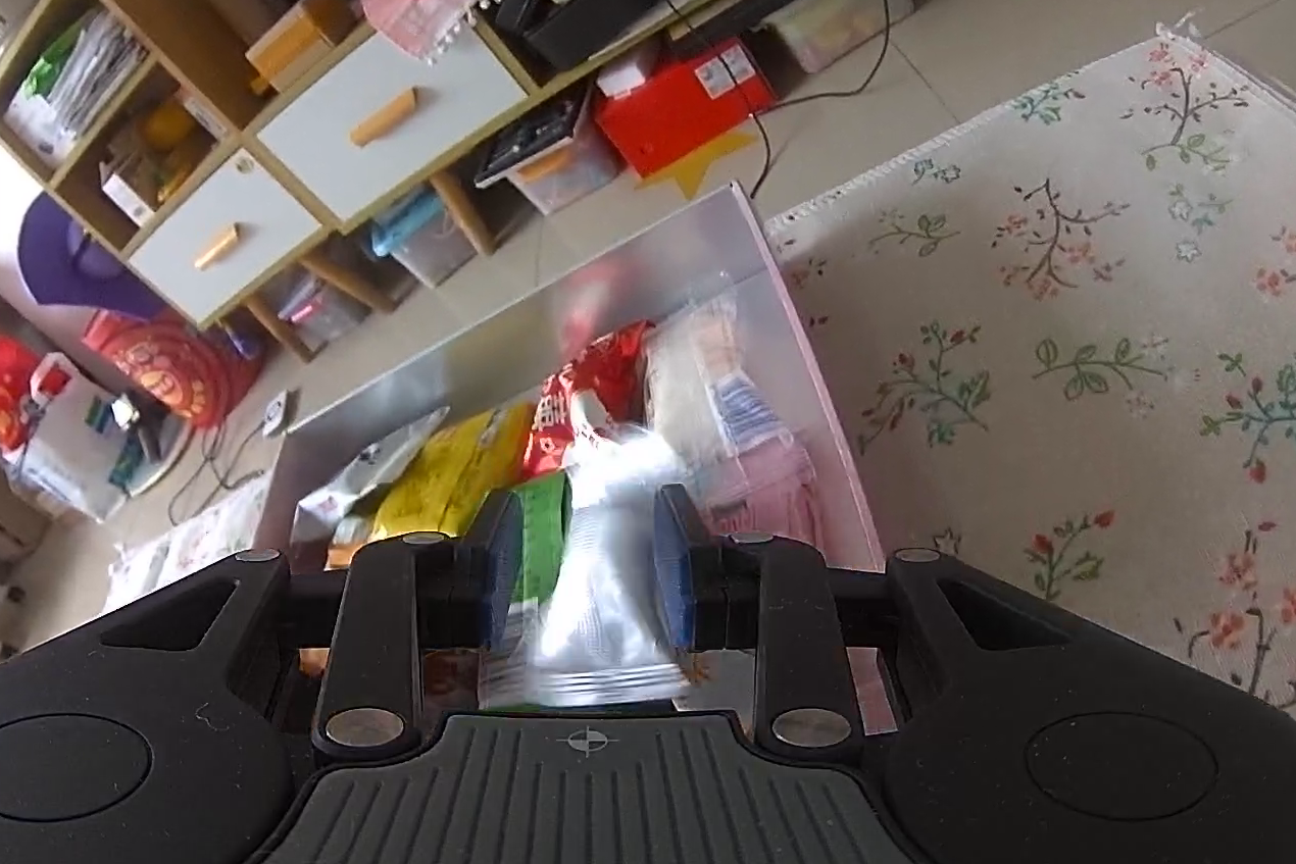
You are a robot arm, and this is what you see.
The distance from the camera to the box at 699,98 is 96 cm.
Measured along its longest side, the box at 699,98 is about 22 cm.
